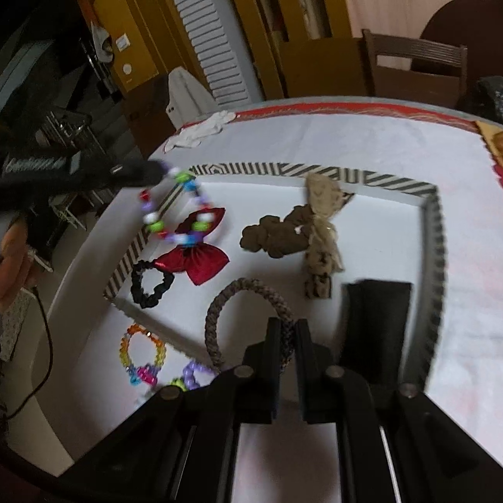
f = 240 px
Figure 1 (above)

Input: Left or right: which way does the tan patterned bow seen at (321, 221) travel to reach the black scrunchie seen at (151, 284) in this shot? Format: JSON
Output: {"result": "left"}
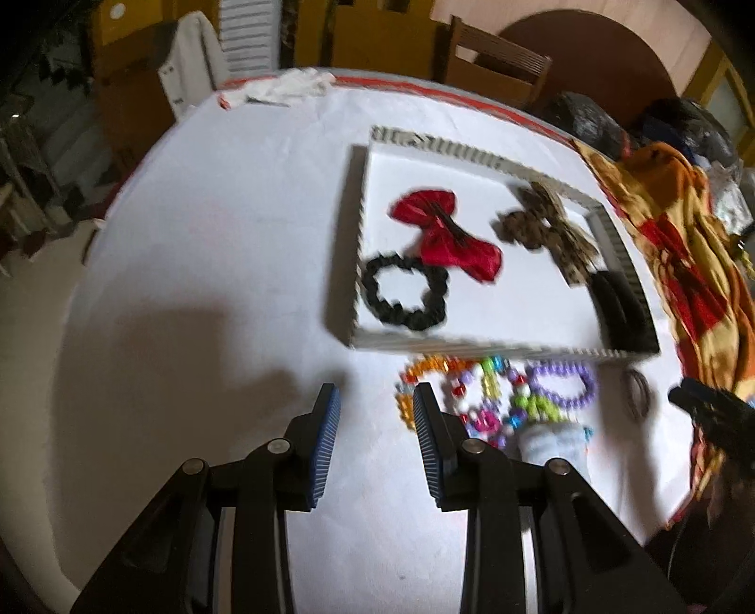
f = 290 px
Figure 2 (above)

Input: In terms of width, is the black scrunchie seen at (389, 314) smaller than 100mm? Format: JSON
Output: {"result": true}
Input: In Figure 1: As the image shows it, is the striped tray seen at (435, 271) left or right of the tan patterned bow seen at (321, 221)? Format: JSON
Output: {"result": "right"}
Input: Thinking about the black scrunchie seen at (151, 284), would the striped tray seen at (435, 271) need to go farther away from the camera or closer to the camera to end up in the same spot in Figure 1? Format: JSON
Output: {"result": "farther"}
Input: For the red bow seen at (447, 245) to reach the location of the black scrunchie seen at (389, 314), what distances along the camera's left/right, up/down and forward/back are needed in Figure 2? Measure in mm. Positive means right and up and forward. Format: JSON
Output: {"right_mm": -45, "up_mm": -52, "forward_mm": -19}
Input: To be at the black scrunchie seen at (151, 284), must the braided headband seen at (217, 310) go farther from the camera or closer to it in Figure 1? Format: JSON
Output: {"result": "farther"}
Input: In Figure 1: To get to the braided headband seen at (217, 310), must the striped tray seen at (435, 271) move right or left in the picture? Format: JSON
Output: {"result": "left"}
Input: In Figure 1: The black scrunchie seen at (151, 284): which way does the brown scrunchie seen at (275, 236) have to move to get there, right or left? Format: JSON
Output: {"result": "left"}
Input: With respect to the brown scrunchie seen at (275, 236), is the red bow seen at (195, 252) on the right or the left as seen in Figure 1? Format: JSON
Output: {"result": "left"}
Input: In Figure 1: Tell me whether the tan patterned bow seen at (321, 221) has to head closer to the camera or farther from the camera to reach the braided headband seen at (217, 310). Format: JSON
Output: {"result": "closer"}
